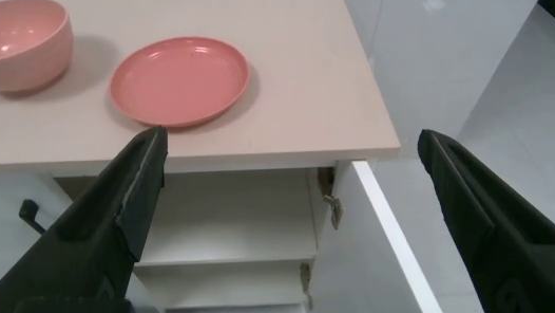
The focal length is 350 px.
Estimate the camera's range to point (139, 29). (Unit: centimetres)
About 51.3 cm

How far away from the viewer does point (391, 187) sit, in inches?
About 49.1 in

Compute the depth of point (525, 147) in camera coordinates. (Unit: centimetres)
About 141.6 cm

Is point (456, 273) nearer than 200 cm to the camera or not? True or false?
True

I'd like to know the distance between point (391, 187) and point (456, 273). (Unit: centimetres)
About 33.0 cm

